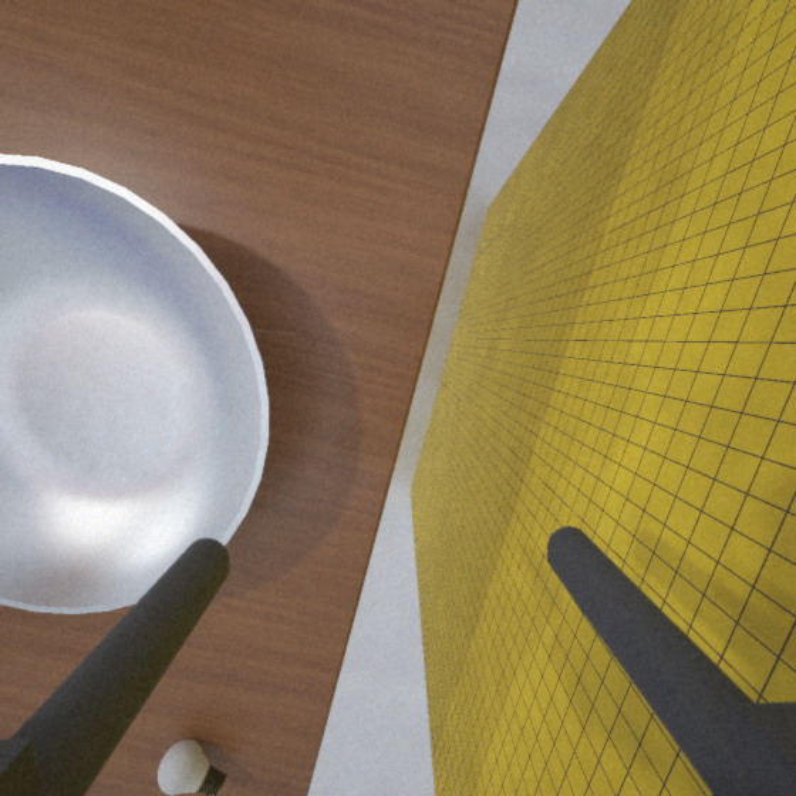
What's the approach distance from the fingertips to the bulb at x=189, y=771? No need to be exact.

6 centimeters

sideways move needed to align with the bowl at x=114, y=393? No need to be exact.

13 centimeters to the left

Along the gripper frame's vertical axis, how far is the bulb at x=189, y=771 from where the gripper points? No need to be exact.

17 centimeters down

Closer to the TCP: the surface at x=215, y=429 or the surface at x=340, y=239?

the surface at x=215, y=429

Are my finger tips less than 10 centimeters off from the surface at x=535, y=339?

no

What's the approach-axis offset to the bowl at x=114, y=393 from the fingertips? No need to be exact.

8 centimeters

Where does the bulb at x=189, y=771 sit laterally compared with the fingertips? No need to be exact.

11 centimeters to the left

